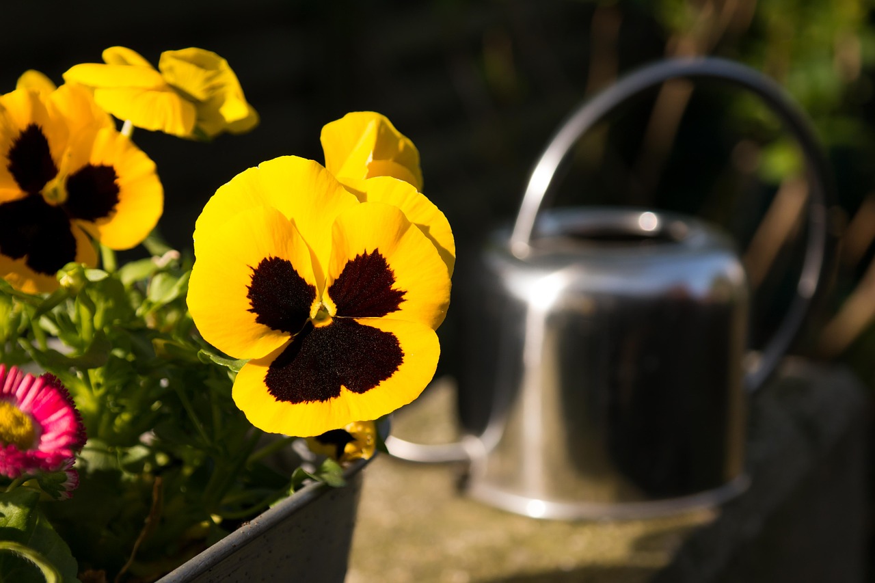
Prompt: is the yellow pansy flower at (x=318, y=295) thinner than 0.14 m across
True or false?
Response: True.

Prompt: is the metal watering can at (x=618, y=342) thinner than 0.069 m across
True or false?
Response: False.

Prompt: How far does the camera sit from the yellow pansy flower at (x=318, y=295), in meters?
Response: 0.31 m.

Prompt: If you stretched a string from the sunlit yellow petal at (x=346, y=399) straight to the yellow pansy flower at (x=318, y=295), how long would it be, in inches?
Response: 1 in.

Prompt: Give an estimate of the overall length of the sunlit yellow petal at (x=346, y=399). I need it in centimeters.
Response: 4 cm.

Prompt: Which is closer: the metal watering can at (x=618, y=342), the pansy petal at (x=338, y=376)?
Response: The pansy petal.

